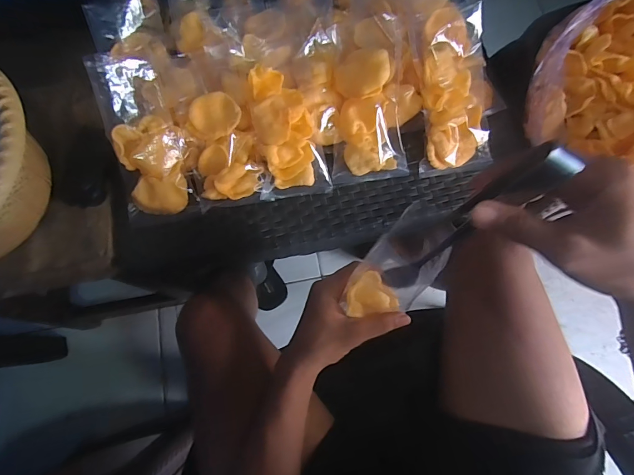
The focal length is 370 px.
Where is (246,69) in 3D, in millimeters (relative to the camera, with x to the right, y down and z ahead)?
(-86, -204, 443)

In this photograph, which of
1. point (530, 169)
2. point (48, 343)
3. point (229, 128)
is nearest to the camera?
point (530, 169)

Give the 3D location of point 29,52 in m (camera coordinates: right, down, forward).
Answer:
(-0.802, -0.516, 1.015)

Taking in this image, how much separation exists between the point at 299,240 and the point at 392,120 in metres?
0.198

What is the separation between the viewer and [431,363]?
0.474 meters

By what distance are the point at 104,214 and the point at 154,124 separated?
143 millimetres

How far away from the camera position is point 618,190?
0.217 meters

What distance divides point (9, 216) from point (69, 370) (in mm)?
606

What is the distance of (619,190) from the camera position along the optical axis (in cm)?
21.7

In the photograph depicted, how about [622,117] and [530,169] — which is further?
[622,117]

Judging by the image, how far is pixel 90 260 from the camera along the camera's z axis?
1.499 ft

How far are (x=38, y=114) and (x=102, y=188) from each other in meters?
0.150

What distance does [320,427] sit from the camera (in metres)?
0.423

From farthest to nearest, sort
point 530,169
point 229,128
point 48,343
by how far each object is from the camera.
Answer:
point 48,343 → point 229,128 → point 530,169

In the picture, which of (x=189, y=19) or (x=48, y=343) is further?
(x=48, y=343)

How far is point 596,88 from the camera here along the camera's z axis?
458 millimetres

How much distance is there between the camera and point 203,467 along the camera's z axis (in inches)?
15.78

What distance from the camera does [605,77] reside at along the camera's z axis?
457 millimetres

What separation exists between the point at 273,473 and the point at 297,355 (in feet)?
0.343

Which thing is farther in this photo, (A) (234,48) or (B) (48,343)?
(B) (48,343)

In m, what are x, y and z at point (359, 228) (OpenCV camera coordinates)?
(0.054, -0.011, 0.464)

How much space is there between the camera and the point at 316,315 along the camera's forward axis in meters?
0.380

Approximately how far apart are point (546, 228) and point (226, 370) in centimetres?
33.1
